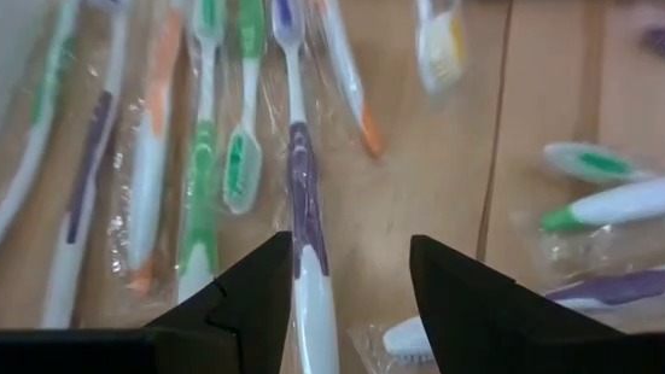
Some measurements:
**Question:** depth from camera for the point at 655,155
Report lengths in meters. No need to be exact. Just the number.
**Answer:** 0.17

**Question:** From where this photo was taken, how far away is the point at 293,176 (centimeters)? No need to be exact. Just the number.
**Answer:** 15

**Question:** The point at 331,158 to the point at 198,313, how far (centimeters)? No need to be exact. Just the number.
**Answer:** 10

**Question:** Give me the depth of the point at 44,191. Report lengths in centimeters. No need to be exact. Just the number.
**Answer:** 14

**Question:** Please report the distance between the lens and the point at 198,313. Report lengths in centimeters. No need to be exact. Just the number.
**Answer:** 6

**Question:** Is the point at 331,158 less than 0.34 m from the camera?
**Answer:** yes

